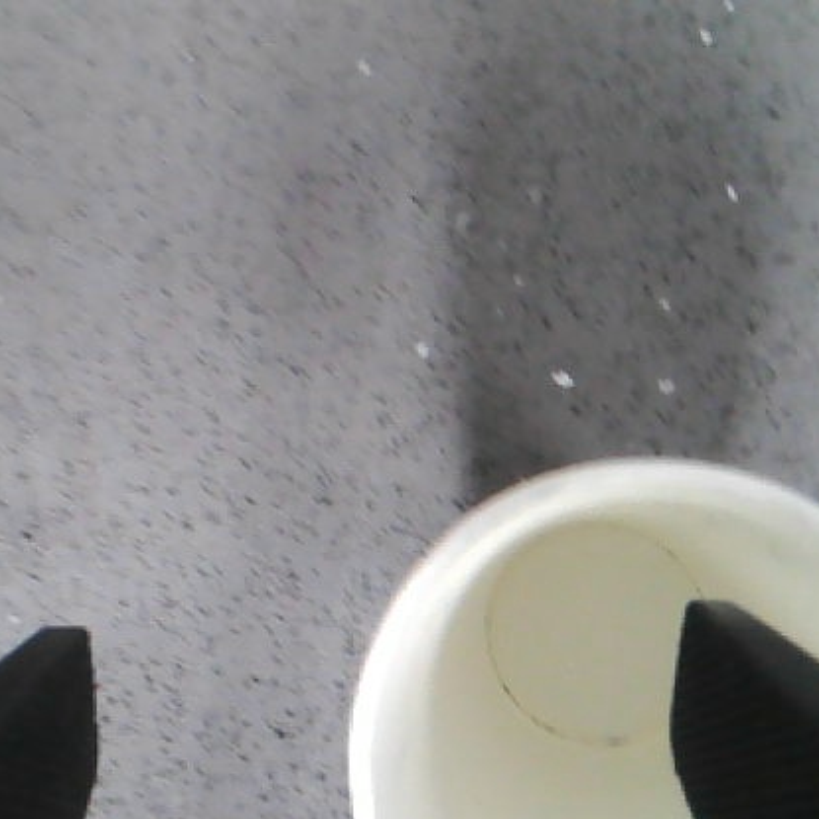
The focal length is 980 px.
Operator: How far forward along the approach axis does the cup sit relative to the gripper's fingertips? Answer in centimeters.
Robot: 12.3 cm
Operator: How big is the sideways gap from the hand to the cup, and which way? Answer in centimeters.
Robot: Right: 4.0 cm
